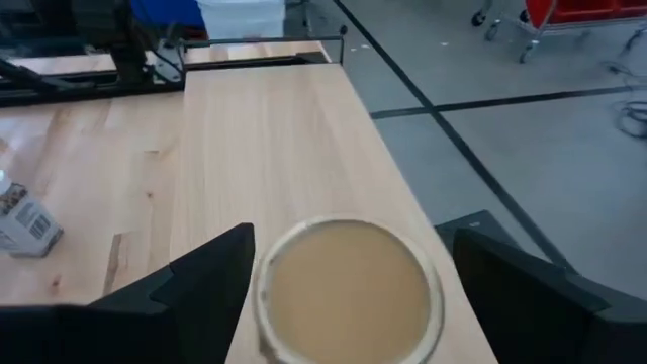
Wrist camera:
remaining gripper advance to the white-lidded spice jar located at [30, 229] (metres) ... 0.221
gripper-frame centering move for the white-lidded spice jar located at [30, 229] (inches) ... left: 13.2, down: 4.5
